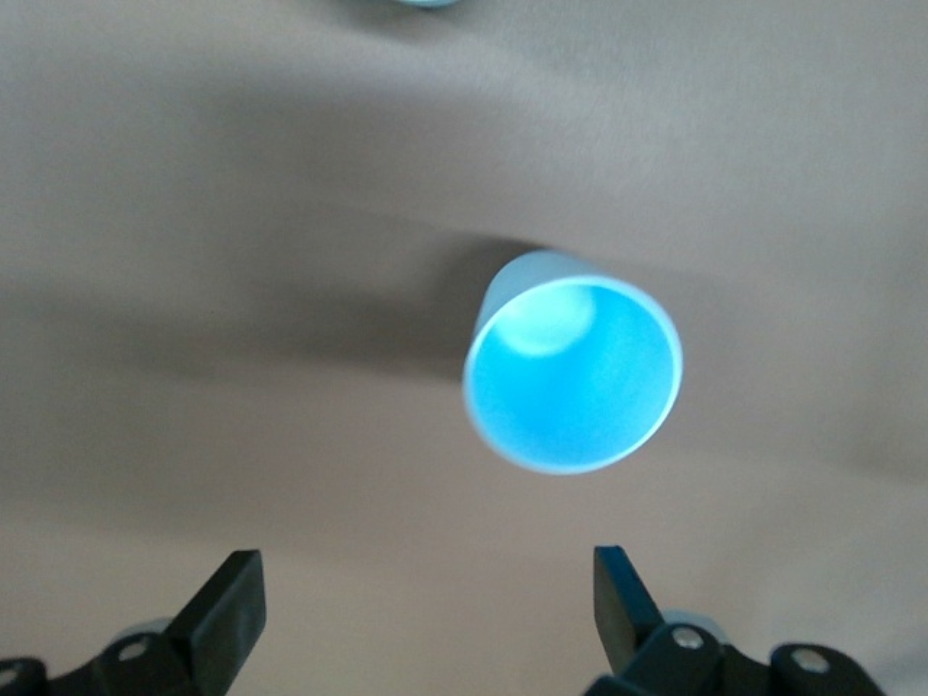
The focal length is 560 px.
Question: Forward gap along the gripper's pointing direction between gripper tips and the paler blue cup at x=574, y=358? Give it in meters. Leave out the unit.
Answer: 0.107

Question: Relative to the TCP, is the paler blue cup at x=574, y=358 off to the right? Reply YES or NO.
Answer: YES

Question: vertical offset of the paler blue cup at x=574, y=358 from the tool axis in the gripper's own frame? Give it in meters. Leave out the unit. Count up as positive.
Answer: 0.044

